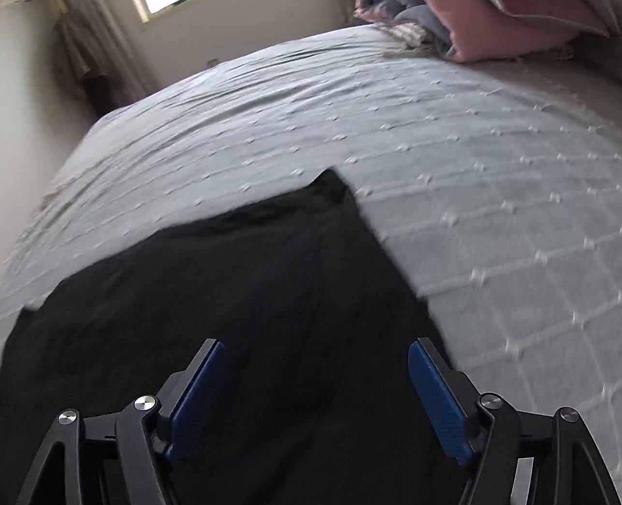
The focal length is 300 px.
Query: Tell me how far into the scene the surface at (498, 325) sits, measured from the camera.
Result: Roughly 19.8 centimeters
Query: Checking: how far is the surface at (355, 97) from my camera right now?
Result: Roughly 50.3 centimeters
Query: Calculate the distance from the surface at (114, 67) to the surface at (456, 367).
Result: Roughly 251.2 centimeters
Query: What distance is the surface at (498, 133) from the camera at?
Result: Roughly 34.5 centimeters
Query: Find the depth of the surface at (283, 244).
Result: Roughly 26.9 centimeters
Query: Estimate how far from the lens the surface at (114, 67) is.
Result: Roughly 152.9 centimeters
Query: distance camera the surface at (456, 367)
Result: Roughly 19.0 centimeters
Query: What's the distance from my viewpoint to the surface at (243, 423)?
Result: Roughly 18.4 centimeters
